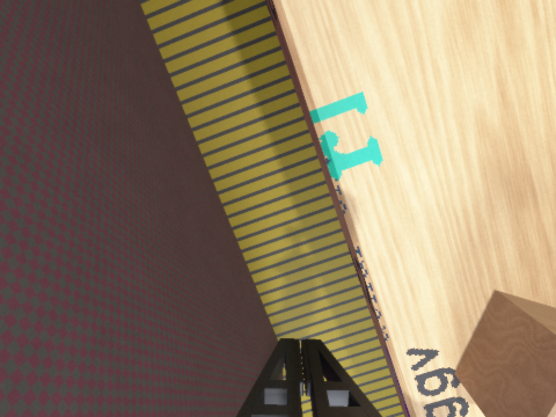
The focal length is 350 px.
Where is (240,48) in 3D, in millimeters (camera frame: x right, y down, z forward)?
(-105, -438, 943)

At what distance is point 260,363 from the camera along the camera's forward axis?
853mm

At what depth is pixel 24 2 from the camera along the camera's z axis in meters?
0.410

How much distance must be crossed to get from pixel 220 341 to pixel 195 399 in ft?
0.552

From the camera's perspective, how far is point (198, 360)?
1.747 feet

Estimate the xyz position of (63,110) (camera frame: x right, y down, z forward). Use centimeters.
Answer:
(-25.8, -11.7, 41.0)

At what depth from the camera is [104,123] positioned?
50.0 cm

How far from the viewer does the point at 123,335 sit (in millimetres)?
377

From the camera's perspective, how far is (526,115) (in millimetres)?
105

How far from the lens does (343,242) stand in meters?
1.071

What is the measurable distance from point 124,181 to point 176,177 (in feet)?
0.742

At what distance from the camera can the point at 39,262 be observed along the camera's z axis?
0.984 feet

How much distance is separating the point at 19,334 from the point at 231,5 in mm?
920

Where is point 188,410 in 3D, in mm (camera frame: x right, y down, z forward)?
(-119, 265, 454)

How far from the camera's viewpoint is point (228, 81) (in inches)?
37.91

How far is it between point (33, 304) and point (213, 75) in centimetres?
81.4
